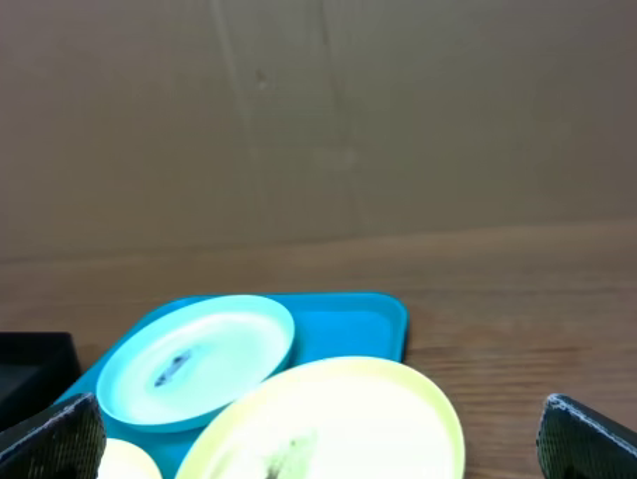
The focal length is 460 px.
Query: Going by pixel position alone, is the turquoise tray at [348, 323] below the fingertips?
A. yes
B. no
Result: B.
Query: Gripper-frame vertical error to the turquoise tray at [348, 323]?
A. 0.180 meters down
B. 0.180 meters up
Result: A.
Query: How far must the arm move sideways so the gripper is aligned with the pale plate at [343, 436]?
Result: 0.016 meters to the right
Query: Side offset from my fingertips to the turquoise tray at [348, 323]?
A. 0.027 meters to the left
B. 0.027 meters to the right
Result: B.
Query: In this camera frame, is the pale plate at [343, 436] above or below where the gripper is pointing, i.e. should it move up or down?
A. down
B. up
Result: A.
